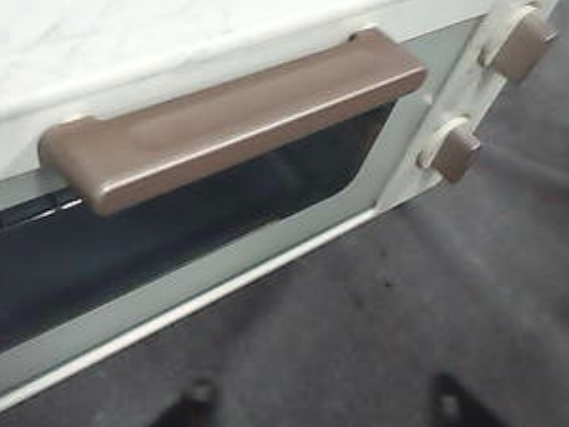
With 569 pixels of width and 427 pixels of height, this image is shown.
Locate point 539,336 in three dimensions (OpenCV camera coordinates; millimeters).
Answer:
(149, 72, 500)

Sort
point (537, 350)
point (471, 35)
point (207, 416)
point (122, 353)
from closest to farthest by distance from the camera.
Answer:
point (207, 416), point (471, 35), point (122, 353), point (537, 350)

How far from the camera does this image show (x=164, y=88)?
0.251 metres

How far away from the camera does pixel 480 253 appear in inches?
20.90

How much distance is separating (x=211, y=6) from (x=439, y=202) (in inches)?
12.43

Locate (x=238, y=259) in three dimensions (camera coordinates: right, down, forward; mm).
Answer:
(-22, 22, 414)

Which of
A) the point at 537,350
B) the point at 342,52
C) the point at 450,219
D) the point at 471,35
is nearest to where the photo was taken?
the point at 342,52

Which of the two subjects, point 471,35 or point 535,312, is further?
point 535,312

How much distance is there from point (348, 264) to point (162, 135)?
0.268 m

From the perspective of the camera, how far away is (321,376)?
0.439 metres

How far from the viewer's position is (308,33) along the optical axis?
281mm

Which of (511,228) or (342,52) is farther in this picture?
(511,228)

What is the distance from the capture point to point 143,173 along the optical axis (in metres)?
0.230

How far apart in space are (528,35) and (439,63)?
4.7 centimetres

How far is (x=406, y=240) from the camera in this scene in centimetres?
51.9

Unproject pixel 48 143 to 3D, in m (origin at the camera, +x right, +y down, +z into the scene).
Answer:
(-0.063, -0.019, 0.233)

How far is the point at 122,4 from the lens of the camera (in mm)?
252

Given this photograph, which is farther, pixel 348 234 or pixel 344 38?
pixel 348 234

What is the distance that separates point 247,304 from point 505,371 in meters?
0.149

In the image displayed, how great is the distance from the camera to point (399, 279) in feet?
1.631

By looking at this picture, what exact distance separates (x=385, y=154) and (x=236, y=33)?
18.8 centimetres

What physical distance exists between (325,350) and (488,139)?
237 millimetres

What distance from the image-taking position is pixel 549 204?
58.1 cm
